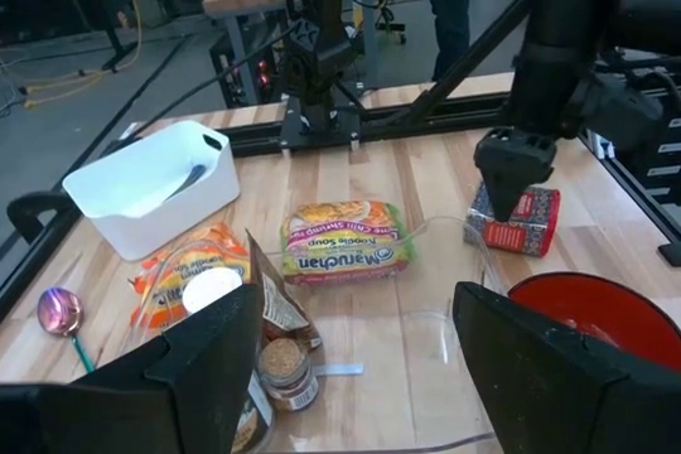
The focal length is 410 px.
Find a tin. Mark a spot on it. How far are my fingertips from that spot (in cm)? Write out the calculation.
Where the fingertips would meet: pixel (363, 302), depth ≈ 11.0 cm
Tin: pixel (513, 220), depth ≈ 40.9 cm
Forward = object depth - fingertip depth = 40.9 - 11.0 = 29.9 cm
Right of the fingertips ≈ 17.9 cm
Down from the fingertips ≈ -3.0 cm
Total distance = √(forward² + right² + down²) = √(29.9² + 17.9² + (-3.0)²) = 35.0 cm
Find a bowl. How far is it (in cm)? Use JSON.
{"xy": [607, 320], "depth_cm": 30.4}
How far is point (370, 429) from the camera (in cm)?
31.4
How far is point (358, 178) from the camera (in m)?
0.568
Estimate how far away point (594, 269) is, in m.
0.394
